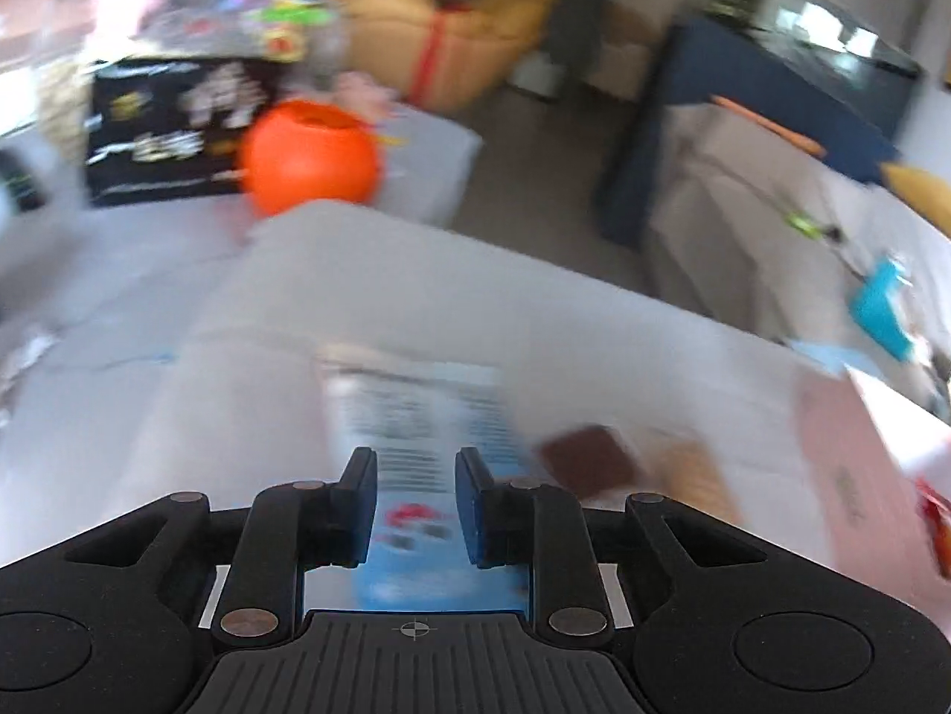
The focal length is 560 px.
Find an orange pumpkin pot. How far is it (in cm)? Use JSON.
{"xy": [305, 152], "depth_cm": 52.6}
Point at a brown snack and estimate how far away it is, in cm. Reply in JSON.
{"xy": [586, 461], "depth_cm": 26.5}
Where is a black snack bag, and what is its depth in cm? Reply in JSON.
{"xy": [169, 121], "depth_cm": 53.6}
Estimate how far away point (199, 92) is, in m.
0.541
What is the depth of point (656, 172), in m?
1.744
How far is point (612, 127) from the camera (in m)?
3.082
